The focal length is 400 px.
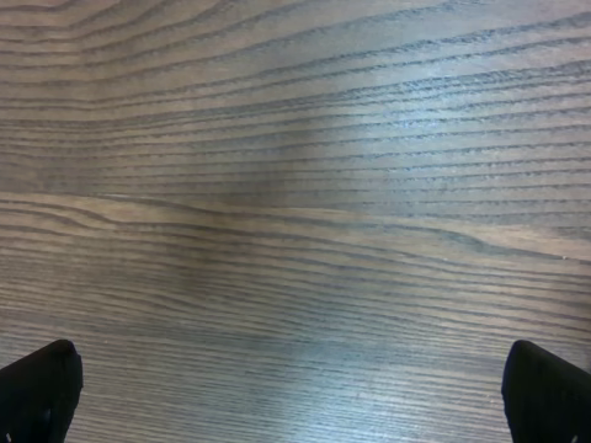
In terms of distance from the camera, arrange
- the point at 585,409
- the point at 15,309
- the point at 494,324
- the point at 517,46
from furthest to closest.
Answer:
the point at 15,309
the point at 494,324
the point at 517,46
the point at 585,409

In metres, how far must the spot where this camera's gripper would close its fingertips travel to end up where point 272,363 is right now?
0.139

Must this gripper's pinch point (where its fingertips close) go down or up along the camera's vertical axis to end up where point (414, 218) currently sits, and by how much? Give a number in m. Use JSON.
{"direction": "up", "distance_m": 0.036}

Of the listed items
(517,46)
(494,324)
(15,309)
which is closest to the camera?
(517,46)

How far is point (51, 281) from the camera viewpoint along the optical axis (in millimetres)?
228

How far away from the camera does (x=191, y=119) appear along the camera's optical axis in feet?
0.678

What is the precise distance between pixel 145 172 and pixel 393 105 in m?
0.133

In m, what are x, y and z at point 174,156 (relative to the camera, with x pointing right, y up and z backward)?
(-0.064, 0.034, -0.210)

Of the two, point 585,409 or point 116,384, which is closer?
point 585,409

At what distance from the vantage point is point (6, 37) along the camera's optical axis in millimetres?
207

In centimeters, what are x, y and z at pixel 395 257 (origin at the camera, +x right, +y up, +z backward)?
(5.2, -1.9, -21.0)

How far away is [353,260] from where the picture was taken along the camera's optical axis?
212 millimetres

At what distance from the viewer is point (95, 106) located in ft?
0.686

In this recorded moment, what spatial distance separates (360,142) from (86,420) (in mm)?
232

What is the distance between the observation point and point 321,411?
228 millimetres

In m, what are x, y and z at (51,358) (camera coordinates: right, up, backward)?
(-0.051, -0.029, -0.082)

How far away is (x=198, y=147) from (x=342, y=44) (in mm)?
88

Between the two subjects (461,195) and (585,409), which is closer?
(585,409)

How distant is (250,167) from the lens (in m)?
0.208

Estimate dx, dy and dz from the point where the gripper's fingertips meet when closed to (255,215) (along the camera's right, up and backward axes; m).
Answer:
(-0.018, 0.037, -0.117)

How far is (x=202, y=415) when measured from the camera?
0.234m

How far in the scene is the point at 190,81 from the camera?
0.668 ft

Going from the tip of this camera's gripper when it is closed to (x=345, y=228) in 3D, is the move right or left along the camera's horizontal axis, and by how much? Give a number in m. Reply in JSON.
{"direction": "right", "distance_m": 0.029}

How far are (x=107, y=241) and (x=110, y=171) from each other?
0.039 meters

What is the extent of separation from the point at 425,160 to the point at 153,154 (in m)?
0.141

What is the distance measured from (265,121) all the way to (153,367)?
0.509 feet
